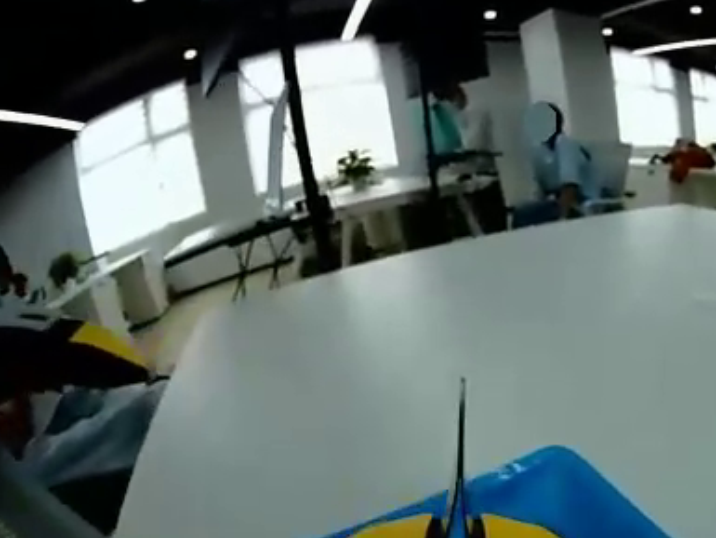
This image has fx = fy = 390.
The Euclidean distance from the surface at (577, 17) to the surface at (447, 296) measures 3.93 m.
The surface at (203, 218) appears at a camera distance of 4.15 m.
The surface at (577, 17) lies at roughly 2.82 m from the camera.
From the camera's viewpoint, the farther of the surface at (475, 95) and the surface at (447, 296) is the surface at (475, 95).
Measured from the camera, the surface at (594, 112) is 3.08 m away.
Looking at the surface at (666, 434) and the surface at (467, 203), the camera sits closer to the surface at (666, 434).
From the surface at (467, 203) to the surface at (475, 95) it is 2.51 m.
